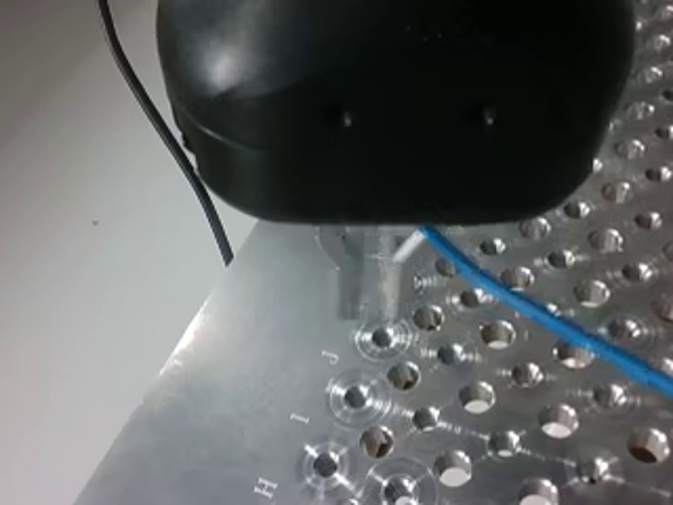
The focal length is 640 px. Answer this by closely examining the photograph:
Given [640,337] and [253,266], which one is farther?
[253,266]

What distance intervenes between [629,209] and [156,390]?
15.3cm

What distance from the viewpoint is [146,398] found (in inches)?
7.45

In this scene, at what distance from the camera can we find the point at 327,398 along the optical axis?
0.579 ft

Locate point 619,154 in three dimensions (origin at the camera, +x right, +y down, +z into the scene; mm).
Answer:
(93, -32, 213)

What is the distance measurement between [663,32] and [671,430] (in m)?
0.164

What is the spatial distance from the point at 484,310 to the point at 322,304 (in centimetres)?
4.9

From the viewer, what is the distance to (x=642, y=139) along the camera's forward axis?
0.701ft

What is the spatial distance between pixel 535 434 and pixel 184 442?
0.094 metres

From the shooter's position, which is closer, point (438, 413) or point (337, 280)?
point (438, 413)

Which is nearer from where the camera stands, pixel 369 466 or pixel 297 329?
pixel 369 466

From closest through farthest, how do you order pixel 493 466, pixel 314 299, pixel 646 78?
pixel 493 466, pixel 314 299, pixel 646 78

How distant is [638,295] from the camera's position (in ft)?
0.580

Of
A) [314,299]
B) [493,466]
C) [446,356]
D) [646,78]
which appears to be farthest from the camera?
[646,78]

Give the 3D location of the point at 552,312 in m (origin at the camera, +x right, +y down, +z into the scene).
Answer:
(0.060, 0.017, 0.179)

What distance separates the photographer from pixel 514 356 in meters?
0.173

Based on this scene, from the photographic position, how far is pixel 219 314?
20.4 centimetres

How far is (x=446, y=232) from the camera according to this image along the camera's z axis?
20.6 cm

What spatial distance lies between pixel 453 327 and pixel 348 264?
0.138 ft

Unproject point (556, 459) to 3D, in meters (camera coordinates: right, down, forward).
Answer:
(0.053, 0.050, 0.153)

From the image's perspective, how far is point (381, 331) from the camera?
187 millimetres

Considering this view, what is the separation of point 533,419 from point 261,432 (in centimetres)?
7.2

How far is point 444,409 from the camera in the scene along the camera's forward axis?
0.549ft
